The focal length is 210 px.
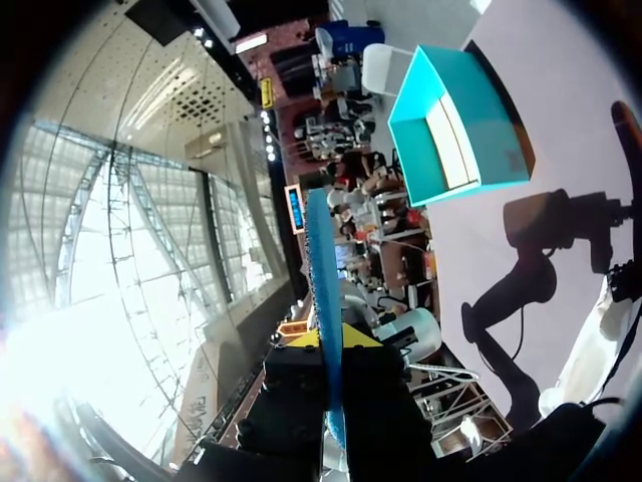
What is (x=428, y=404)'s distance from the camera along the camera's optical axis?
1562 millimetres

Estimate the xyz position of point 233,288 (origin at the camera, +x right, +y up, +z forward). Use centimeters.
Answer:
(-289.8, -118.2, 544.8)

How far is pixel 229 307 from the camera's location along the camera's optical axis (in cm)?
504.2

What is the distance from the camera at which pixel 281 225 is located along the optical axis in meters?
7.212

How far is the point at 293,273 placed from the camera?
750.7 centimetres

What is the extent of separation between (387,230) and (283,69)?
5.139 meters

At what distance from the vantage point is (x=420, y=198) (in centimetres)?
60.5

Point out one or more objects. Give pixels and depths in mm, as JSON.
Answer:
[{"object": "insole", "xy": [322, 291], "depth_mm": 78}, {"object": "shoebox", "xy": [452, 121], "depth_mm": 431}]

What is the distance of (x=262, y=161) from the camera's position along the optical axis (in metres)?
6.231

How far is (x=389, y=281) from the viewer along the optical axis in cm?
264.3

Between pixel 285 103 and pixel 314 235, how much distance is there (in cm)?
658.3

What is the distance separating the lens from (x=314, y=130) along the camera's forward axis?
4022mm

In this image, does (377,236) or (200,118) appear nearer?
(377,236)

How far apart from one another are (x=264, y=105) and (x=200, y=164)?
2473 mm

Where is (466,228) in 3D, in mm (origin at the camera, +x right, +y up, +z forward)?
(394, 56, 543)

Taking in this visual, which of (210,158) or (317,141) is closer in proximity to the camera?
(317,141)

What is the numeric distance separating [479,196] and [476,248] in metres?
0.154

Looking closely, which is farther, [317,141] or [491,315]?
[317,141]
